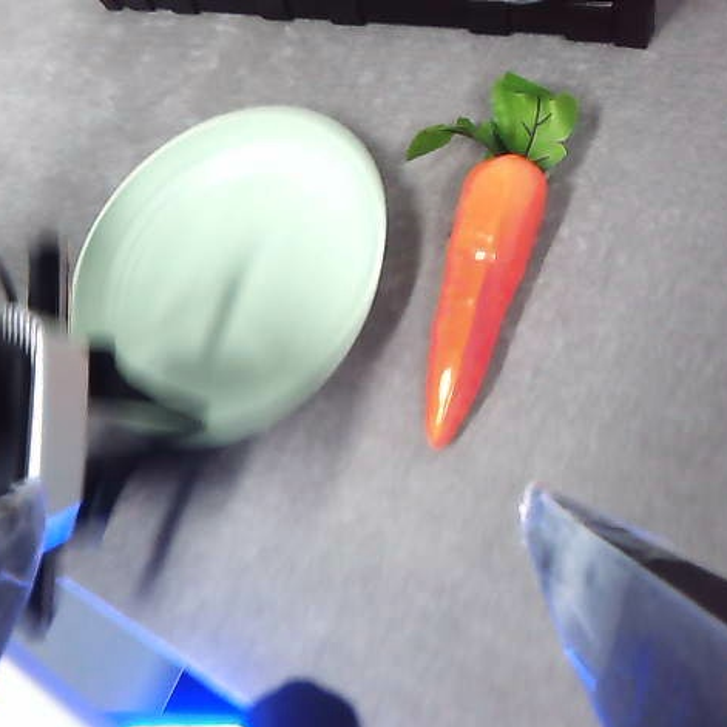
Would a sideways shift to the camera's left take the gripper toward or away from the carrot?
away from

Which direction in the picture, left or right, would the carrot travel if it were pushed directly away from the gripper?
right

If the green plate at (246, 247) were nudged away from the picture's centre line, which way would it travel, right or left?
left

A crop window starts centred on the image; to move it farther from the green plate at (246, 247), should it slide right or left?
right

